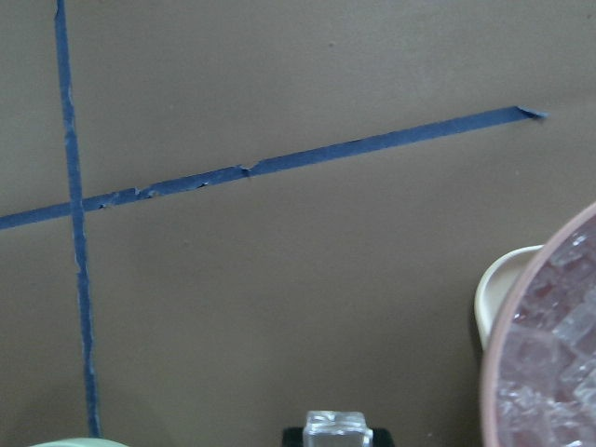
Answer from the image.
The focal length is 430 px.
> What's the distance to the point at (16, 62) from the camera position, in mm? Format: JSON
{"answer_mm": 343}
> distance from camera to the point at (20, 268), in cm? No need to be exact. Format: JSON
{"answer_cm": 32}
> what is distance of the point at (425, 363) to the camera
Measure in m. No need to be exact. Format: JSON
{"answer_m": 0.26}
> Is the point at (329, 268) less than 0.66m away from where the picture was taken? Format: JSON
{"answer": true}
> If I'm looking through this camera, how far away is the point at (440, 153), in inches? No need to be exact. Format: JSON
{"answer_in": 11}
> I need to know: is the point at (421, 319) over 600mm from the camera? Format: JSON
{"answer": false}
